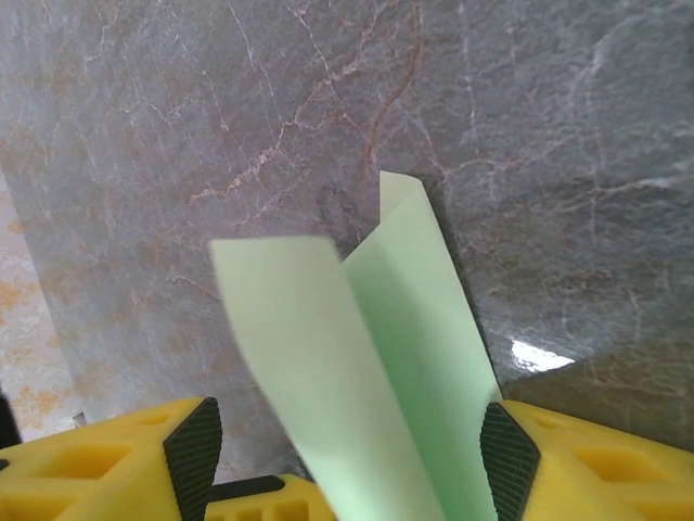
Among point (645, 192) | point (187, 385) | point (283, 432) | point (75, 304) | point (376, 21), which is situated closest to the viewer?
point (645, 192)

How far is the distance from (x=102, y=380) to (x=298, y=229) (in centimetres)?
32.3

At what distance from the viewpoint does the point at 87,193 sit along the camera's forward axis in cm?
23.2

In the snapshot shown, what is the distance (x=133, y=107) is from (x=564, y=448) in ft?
0.581

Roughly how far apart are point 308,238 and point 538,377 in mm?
65

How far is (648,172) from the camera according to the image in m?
0.061

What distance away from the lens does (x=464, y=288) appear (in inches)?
3.45

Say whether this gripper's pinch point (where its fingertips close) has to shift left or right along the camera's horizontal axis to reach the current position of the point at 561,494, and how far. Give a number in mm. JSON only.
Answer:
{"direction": "right", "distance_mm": 30}

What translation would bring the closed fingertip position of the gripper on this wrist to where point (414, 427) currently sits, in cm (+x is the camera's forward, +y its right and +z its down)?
(1.0, 1.5, 0.6)

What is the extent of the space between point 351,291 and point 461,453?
0.045 metres

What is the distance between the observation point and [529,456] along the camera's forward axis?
71mm

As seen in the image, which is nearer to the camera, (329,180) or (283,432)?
(329,180)

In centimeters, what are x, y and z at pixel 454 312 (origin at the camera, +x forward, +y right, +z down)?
(8.9, 2.2, 1.2)

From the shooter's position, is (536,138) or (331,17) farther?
(331,17)

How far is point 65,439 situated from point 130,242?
15.7 centimetres

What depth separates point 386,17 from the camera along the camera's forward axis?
81 millimetres

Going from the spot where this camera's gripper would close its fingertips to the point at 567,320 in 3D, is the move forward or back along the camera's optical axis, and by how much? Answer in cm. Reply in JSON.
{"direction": "back", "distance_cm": 1.8}

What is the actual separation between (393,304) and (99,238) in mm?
212

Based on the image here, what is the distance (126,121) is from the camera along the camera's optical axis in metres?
0.172

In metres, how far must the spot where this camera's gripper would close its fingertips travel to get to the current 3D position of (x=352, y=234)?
0.042

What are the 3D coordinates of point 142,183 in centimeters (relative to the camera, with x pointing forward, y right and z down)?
(17.9, -8.9, -3.1)

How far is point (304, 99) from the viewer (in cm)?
10.2

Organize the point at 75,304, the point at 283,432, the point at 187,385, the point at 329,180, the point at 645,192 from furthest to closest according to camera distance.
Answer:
the point at 75,304 → the point at 187,385 → the point at 283,432 → the point at 329,180 → the point at 645,192

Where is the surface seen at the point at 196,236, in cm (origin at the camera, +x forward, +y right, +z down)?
(16.0, -5.9, -0.8)

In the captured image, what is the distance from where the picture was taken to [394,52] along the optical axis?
3.24 inches

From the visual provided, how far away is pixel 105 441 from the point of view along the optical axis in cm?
7.1

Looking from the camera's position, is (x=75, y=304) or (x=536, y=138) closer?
(x=536, y=138)
